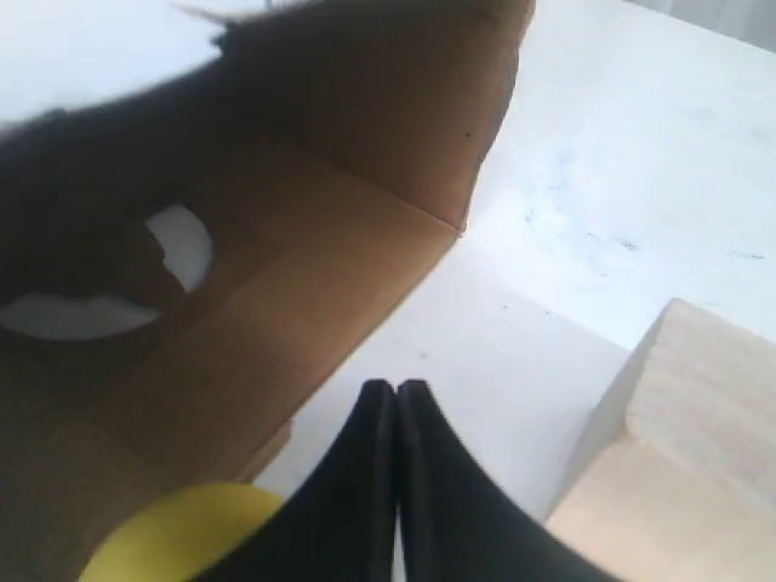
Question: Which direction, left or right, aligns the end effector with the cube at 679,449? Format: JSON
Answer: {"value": "right"}

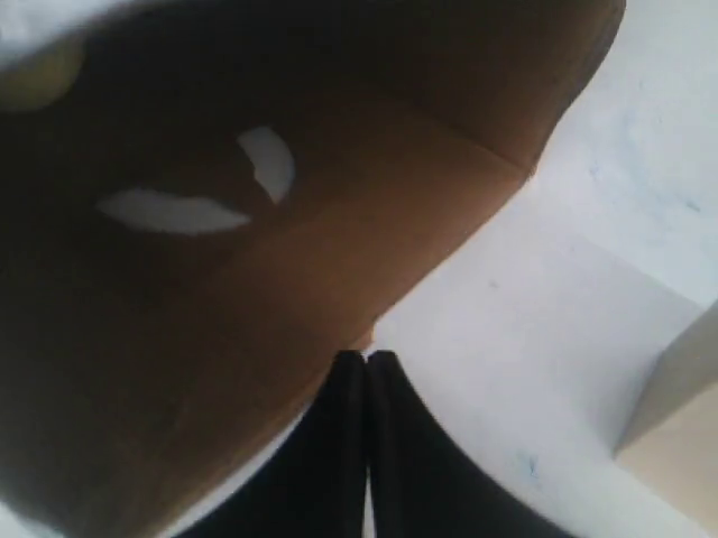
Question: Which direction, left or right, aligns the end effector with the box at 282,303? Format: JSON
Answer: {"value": "left"}

